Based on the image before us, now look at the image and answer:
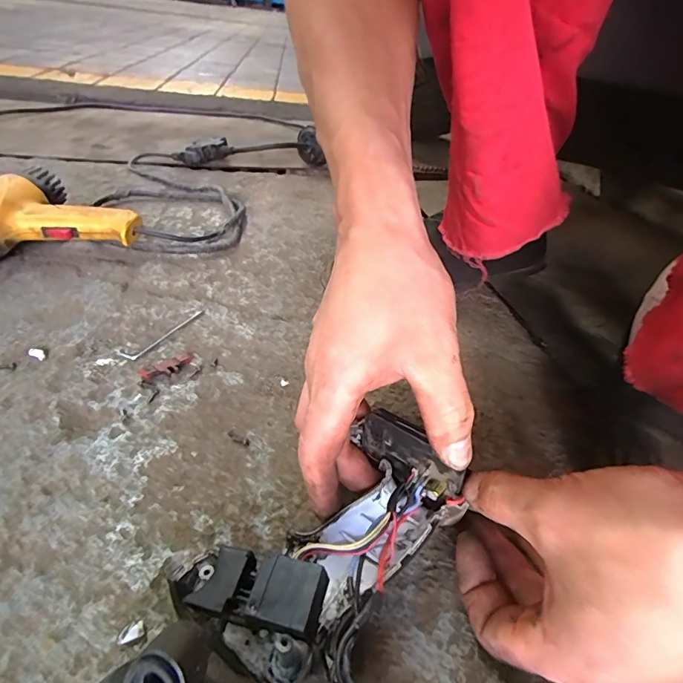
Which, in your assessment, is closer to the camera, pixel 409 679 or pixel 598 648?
pixel 598 648

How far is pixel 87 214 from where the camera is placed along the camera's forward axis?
46.7cm

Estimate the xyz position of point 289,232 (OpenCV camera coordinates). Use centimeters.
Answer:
(-7.0, -14.7, 58.2)

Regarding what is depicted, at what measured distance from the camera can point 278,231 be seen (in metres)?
0.58

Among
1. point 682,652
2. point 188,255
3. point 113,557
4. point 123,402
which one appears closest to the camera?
point 682,652

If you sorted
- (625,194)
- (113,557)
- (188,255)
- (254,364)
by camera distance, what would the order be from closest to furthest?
(113,557), (254,364), (188,255), (625,194)

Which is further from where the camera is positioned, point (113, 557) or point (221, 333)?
point (221, 333)

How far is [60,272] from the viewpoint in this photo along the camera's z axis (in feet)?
1.49

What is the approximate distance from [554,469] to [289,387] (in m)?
0.20

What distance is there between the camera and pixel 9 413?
0.985ft

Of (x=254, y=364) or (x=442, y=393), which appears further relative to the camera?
(x=254, y=364)

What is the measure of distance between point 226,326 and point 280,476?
6.92 inches

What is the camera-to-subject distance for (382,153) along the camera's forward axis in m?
0.22

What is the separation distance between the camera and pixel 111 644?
19.7cm

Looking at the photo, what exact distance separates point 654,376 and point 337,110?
8.87 inches

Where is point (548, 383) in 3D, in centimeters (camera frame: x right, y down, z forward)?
(18.7, 3.8, 38.6)

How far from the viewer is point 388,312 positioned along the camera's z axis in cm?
20.5

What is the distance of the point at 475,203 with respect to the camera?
12.03 inches

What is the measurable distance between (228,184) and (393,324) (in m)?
0.62

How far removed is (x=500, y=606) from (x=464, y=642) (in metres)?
0.03

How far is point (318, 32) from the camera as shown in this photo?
257 millimetres

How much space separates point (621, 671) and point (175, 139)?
3.267ft

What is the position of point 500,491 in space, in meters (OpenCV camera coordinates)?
(0.074, 0.070, 0.202)
